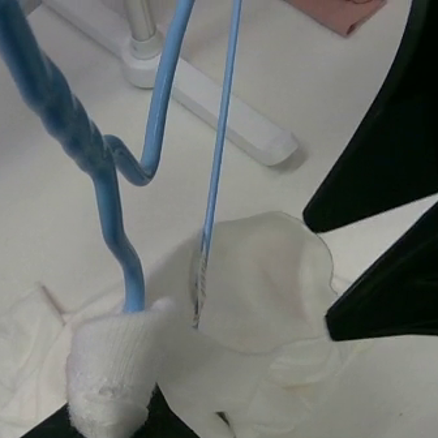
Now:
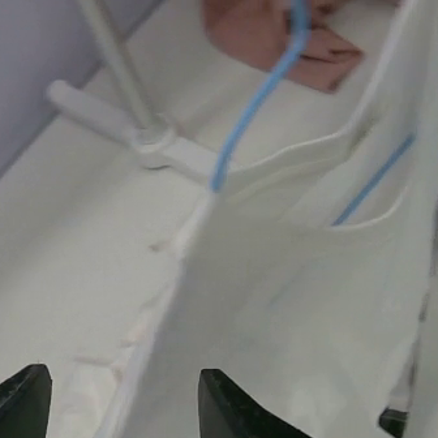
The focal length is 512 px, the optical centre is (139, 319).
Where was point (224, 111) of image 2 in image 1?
[229, 36]
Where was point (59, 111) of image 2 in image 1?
[42, 1]
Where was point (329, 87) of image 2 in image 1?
[347, 31]
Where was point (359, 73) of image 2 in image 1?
[378, 21]
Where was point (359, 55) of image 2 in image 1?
[382, 0]
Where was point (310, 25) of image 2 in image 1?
out of view
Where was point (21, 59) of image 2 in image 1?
out of view
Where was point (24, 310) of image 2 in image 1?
out of view
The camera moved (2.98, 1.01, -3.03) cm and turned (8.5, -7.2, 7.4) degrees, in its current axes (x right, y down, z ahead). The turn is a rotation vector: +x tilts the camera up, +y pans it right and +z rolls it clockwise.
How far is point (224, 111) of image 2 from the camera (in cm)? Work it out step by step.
Same point in image 1: (229, 36)
Lens distortion: small
With the camera's turn undone = (229, 36) rotated by (-8.5, 7.2, -7.4) degrees = (257, 110)
Disparity in x = 257 - 224 = 33 px
Pixels from centre = 257 - 139 = 118 px
Depth = (focal length * move right - pixels from centre * move ahead) / disparity = (512 * 2.98 - 118 * (-3.03)) / 33 = (1525.76 - (-357.54)) / 33 = 1883.3 / 33 = 57.1 cm
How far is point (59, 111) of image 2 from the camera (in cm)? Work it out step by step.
Same point in image 1: (42, 1)
Lens distortion: too large to triangulate
Depth ~ 67.0 cm
